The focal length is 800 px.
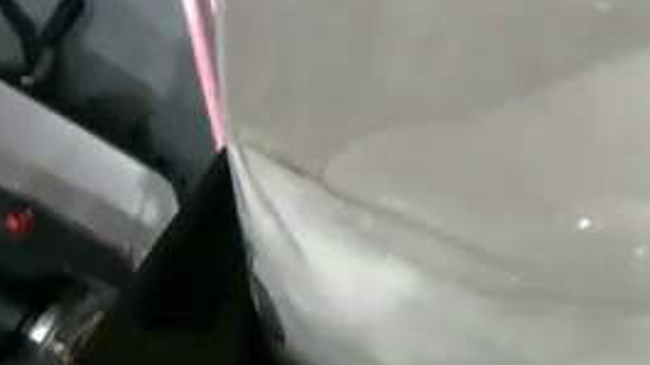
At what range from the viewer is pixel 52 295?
3.062 ft

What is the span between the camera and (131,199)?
34.31 inches

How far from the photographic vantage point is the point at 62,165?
0.866 metres

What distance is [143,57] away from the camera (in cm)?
101.7

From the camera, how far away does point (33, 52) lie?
1.002 metres

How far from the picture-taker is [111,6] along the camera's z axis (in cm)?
100.1

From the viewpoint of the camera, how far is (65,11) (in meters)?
0.992
